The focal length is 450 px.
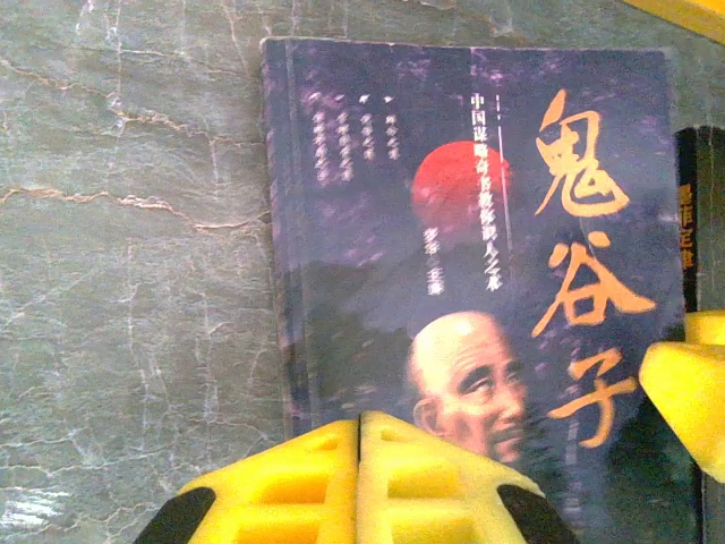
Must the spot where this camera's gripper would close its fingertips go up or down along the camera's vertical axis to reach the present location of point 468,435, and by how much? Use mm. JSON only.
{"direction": "down", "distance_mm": 18}

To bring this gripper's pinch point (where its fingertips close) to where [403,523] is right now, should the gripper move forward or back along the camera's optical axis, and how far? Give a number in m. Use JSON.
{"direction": "back", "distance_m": 0.037}

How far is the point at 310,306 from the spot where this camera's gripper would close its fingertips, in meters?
0.051

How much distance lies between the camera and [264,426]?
142mm

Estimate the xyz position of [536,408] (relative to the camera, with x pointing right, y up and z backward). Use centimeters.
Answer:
(6.1, -4.6, -15.1)

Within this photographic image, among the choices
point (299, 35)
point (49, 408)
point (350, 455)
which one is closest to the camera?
point (350, 455)

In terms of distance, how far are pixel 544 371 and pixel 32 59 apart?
0.188 metres

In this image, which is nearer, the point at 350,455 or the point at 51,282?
the point at 350,455

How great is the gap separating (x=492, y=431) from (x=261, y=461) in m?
0.099

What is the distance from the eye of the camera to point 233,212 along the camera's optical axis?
0.144 metres

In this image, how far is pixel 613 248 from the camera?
159 millimetres

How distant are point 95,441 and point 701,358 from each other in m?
0.176

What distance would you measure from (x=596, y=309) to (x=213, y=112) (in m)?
0.148

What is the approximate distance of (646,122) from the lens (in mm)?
163

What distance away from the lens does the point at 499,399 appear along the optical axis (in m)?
0.148

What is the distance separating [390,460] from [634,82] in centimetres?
16.8

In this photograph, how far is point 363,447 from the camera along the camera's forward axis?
0.075 m

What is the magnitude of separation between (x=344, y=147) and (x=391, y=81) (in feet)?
0.094

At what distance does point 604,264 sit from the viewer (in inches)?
6.24

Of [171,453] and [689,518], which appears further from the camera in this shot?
[689,518]

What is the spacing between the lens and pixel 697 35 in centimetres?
21.4

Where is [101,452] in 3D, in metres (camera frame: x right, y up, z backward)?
(-0.074, -0.052, -0.128)

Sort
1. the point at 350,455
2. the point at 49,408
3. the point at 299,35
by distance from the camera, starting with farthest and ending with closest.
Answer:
the point at 299,35 > the point at 49,408 > the point at 350,455

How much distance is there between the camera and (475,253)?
5.84 inches

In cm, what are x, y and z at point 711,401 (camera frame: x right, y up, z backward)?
(9.8, -3.5, -12.1)

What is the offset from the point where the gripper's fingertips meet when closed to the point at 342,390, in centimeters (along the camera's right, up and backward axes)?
(-0.6, -0.1, -4.2)
